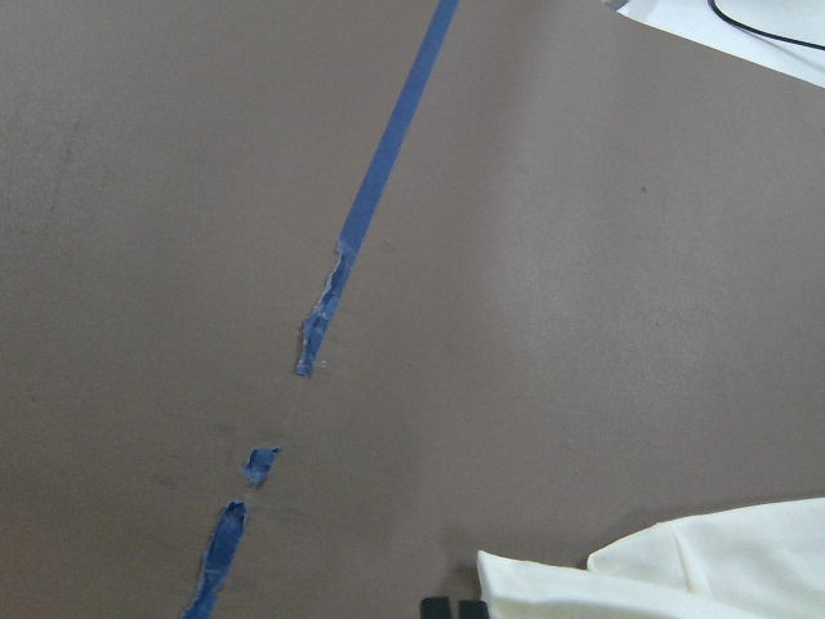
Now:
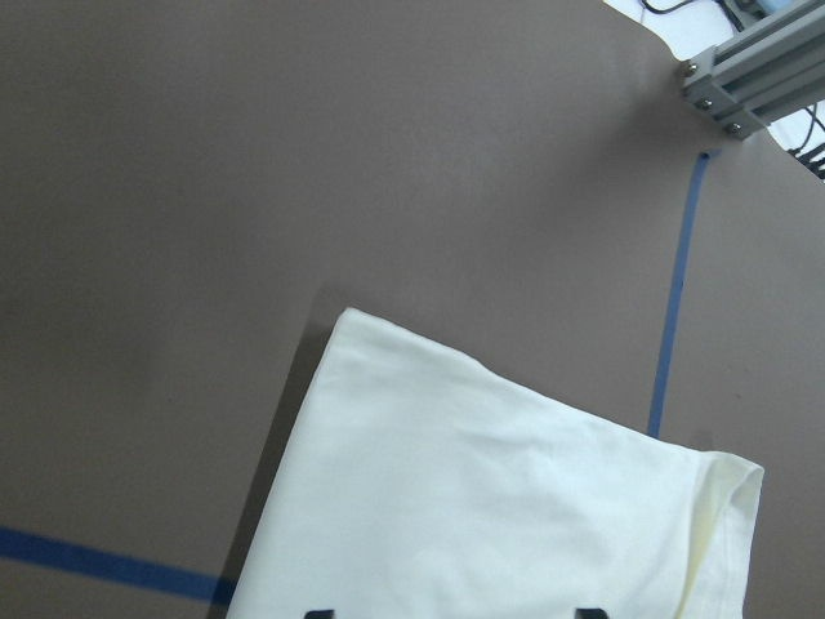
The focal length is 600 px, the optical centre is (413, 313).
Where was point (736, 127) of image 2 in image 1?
out of view
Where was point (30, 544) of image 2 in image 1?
out of view
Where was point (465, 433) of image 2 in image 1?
out of view
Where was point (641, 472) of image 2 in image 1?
out of view
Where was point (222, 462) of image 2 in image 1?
out of view
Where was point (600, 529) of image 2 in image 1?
out of view
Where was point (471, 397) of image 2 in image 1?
out of view
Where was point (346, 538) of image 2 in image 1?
out of view
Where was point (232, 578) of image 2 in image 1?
out of view
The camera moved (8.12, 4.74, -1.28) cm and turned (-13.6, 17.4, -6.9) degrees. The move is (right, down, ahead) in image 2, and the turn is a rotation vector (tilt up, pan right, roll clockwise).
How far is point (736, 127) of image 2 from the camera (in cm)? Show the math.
In image 1: out of view, so can't triangulate
Depth by eye ≈ 42.9 cm
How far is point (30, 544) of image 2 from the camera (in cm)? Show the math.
In image 1: out of view, so can't triangulate
Depth by eye ≈ 21.0 cm
